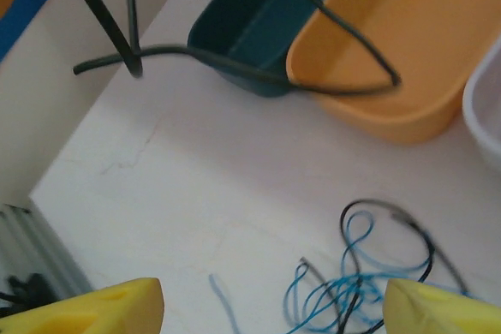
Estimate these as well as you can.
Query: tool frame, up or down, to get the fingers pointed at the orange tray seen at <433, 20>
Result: Up
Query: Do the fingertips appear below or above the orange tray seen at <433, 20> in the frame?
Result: Below
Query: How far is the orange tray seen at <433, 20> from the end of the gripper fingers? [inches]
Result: Around 13.8 in
